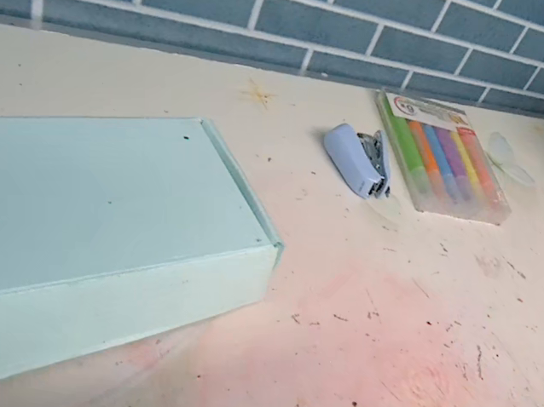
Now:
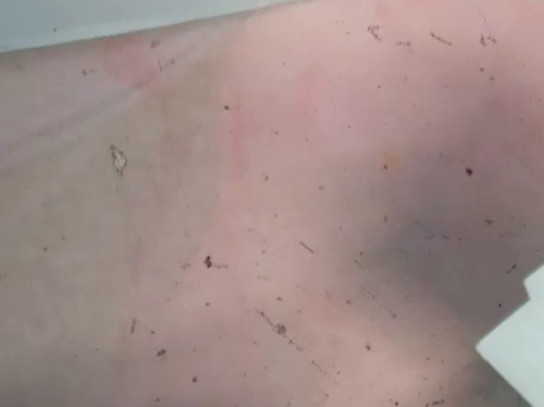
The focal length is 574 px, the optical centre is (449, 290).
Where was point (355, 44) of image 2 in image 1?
[282, 328]
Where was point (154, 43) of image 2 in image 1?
[157, 342]
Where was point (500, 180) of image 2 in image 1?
out of view
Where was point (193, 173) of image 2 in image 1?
out of view
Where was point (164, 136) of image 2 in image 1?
[159, 398]
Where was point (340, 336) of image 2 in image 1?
out of view
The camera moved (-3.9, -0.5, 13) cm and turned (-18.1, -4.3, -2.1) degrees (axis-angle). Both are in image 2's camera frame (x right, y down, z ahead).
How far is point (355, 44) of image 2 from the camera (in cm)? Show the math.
Same point in image 1: (282, 328)
Lens distortion: small, but non-square pixels can throw off triangulation
Estimated depth ≈ 22.0 cm
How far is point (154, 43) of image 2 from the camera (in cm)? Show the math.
Same point in image 1: (157, 342)
Lens distortion: small, but non-square pixels can throw off triangulation
Estimated depth ≈ 18.0 cm
